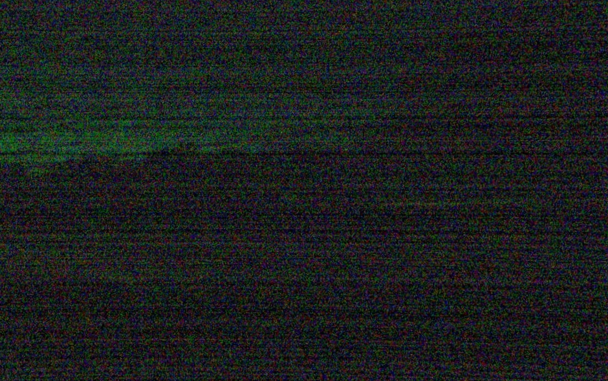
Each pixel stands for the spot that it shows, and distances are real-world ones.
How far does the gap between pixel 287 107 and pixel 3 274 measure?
1058 centimetres

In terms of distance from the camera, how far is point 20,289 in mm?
8158

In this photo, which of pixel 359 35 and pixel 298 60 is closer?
pixel 298 60

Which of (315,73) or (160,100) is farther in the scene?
(160,100)

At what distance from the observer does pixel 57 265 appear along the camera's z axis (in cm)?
699

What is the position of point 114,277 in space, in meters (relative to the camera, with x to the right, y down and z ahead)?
(-2.05, 0.91, 6.63)

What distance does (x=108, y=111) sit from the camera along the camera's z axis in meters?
20.2

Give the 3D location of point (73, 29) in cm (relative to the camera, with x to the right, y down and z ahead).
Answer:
(-628, -423, 1643)

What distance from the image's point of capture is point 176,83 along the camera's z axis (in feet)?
61.2

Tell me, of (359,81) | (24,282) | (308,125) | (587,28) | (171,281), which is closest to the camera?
(171,281)

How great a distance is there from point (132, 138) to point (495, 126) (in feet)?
88.1

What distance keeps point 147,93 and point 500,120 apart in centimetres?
2596

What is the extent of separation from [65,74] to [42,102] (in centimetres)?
448

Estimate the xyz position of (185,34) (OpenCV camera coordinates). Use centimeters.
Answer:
(-426, -539, 2241)

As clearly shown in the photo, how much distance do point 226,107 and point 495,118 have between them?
97.4 feet

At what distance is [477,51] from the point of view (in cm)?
4180

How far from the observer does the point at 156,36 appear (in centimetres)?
1894

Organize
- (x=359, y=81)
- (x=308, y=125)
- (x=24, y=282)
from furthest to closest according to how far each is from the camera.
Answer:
(x=359, y=81), (x=308, y=125), (x=24, y=282)

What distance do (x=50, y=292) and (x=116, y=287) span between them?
5.79 ft

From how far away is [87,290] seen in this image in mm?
8540

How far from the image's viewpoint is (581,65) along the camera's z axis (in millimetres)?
43166

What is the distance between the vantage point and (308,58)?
16.3 m

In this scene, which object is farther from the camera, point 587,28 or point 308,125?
point 587,28
